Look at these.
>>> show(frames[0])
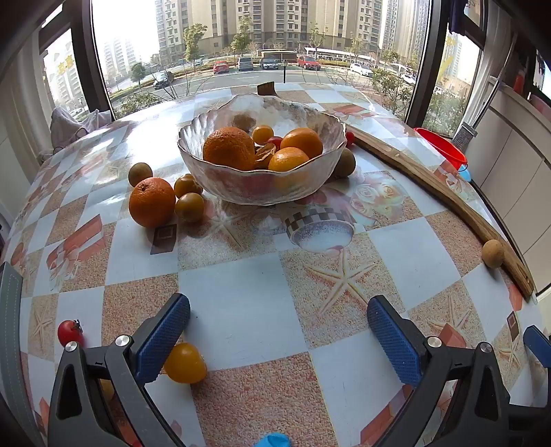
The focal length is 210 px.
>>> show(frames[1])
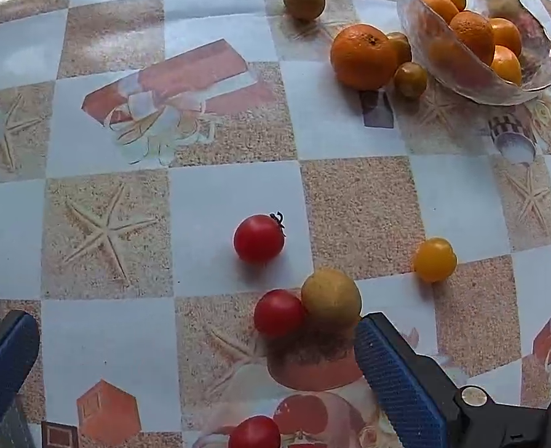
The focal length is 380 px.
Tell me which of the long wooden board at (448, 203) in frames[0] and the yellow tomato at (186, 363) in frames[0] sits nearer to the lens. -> yellow tomato
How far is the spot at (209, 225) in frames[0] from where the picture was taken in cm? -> 14.7
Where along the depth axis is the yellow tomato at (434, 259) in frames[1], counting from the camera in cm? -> 17.6
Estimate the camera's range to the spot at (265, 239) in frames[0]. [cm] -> 14.0
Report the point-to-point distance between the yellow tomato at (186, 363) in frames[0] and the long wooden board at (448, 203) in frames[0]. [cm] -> 24.1
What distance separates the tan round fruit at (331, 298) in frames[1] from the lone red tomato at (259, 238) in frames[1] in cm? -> 4.0
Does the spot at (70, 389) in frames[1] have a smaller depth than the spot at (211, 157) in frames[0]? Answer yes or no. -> No
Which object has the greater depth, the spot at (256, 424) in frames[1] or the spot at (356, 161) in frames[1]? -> spot at (356, 161) in frames[1]
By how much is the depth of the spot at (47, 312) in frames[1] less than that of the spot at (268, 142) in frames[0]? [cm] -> 2.4
